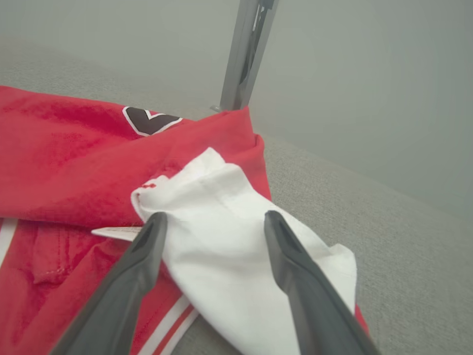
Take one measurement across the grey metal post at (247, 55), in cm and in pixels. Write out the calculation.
Real size: about 7.3 cm
Opposite edges: (230, 50), (261, 59)
Size in the image = sqrt((261 - 230)^2 + (59 - 50)^2) = 32 px
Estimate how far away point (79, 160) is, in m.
0.168
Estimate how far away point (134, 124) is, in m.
0.191
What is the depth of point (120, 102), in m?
0.292
